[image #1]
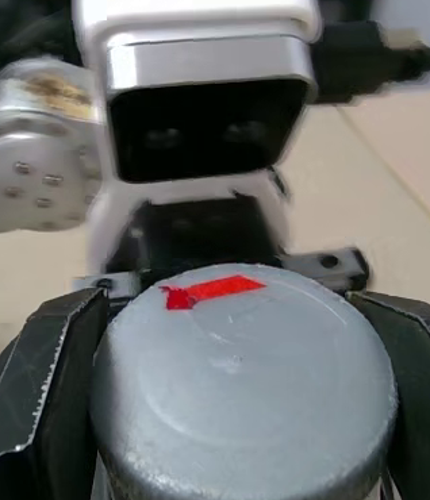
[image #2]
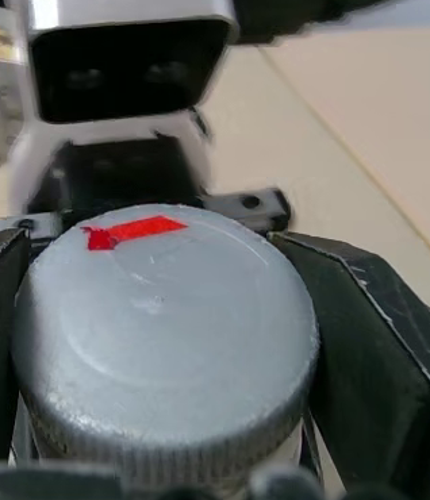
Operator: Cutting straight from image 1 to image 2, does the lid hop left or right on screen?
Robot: left
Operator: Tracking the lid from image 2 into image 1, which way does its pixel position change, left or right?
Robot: right
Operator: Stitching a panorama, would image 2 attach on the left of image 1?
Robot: no
